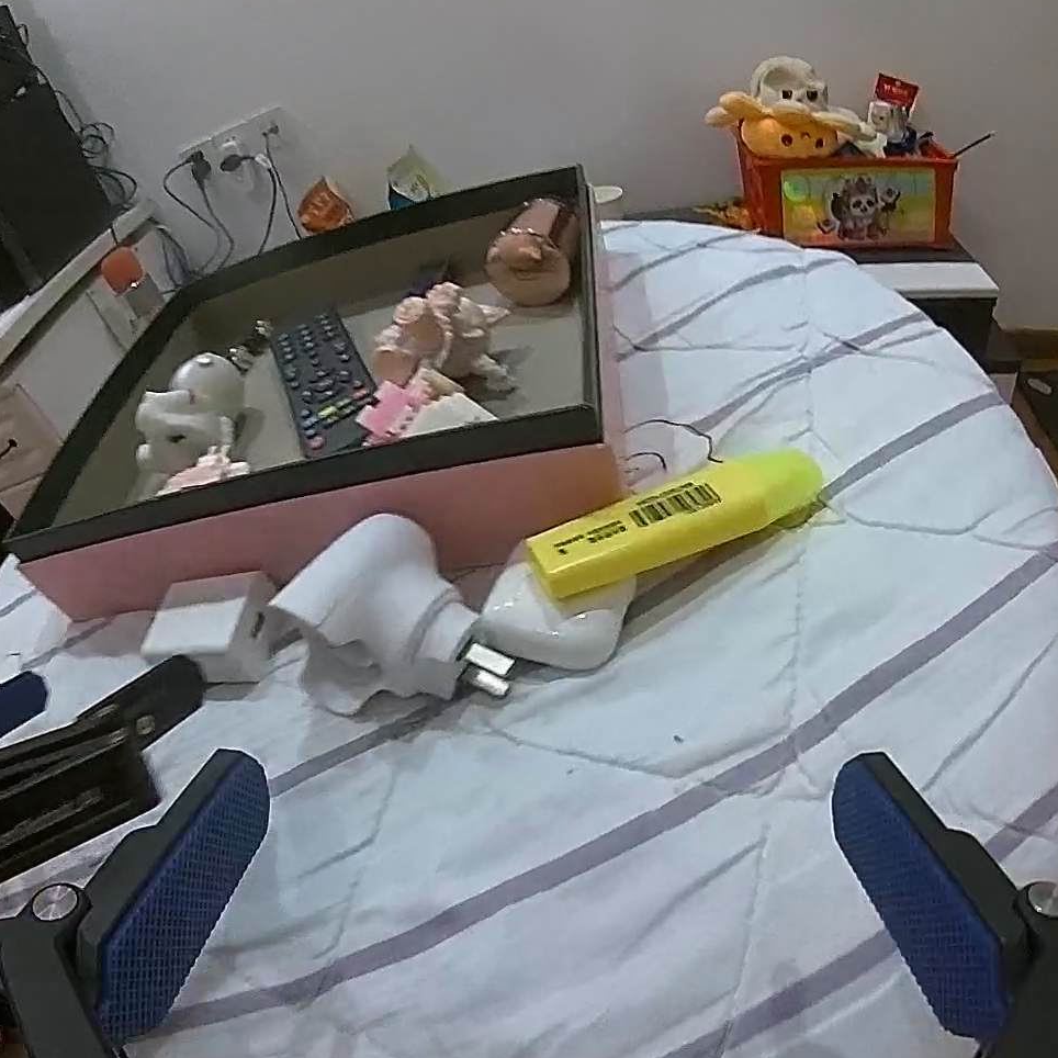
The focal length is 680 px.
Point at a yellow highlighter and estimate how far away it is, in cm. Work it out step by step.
Pixel: (744, 495)
Edge pixels: (664, 484), (690, 555)
Apparent size = √((690 - 664)² + (555 - 484)²) = 76 px
Physical size ≈ 2.4 cm
Distance = focal length × physical size / apparent size = 680 × 2.4 / 76 = 21.5 cm
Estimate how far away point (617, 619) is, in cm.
19.9
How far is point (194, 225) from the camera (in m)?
1.11
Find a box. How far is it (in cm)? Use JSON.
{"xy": [92, 540], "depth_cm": 23.7}
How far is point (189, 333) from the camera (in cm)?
39.1
